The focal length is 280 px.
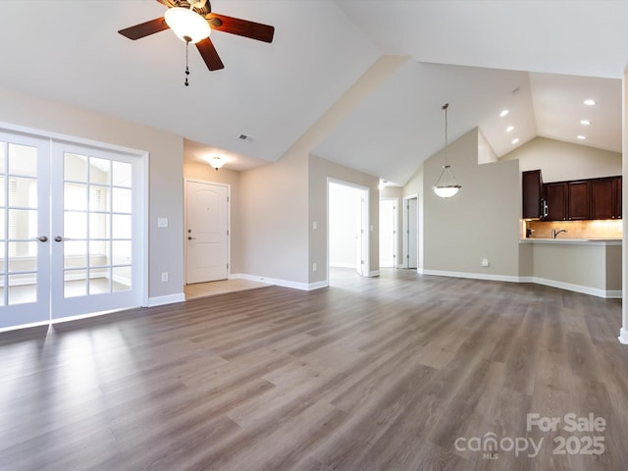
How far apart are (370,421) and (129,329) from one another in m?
2.78

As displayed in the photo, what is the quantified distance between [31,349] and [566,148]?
11.6 metres

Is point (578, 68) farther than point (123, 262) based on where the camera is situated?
No

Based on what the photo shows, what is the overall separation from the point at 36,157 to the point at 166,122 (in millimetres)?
1499

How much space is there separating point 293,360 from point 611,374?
2.44m

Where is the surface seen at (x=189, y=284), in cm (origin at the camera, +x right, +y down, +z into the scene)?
(-259, 101, 580)

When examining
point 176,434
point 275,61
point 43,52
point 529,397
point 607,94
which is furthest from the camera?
point 607,94

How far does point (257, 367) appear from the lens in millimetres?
2188

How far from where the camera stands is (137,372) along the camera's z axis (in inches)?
82.8

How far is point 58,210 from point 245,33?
2.99m

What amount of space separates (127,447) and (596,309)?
560 centimetres

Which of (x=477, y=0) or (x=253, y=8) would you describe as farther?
(x=253, y=8)

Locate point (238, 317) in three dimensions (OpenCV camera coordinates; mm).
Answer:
(-949, 1036, 3510)

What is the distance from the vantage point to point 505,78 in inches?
200

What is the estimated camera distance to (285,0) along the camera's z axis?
3041mm

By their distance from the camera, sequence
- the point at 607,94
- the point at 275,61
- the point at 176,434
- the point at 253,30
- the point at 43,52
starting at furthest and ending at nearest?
1. the point at 607,94
2. the point at 275,61
3. the point at 43,52
4. the point at 253,30
5. the point at 176,434

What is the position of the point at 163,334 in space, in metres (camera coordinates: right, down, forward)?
(-1.58, 1.03, 2.90)

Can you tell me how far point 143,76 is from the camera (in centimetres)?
326

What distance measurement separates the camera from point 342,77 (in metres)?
4.34

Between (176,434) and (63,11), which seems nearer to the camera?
(176,434)

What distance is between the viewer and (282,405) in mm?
1695

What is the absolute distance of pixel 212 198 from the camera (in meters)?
6.11

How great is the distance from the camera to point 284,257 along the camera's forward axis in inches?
223
